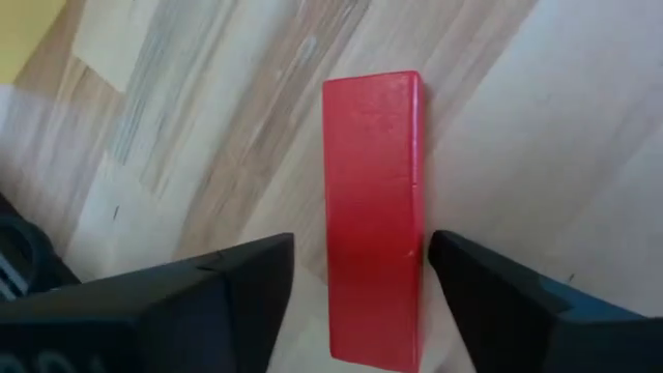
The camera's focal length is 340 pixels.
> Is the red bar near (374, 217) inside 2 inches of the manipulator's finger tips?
Yes
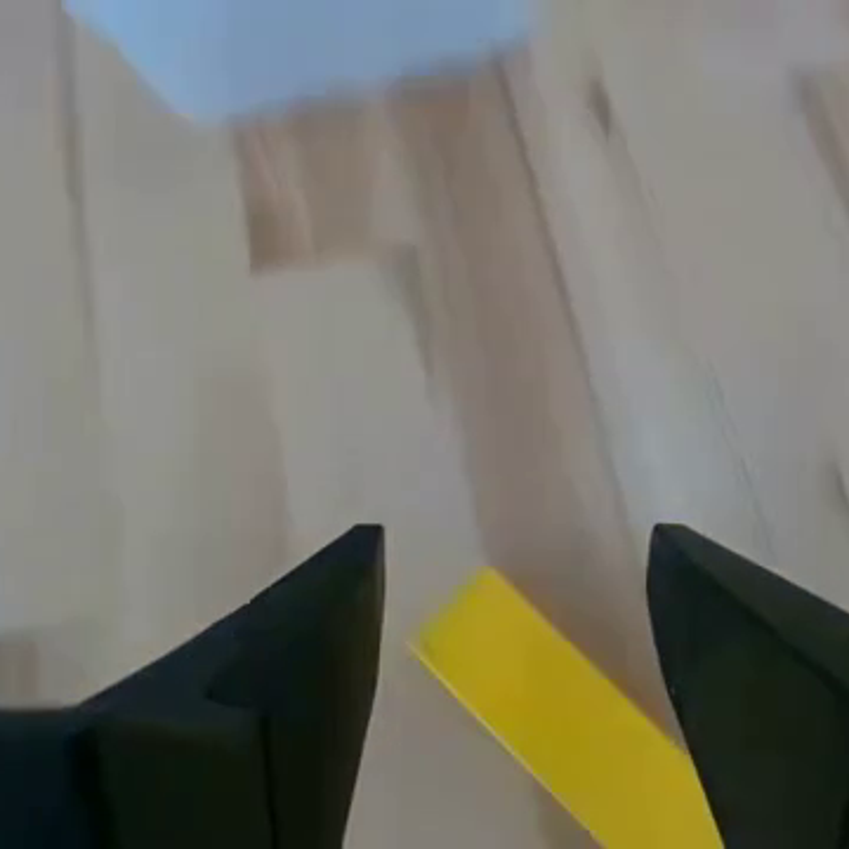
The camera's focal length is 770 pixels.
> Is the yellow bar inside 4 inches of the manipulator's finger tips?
Yes
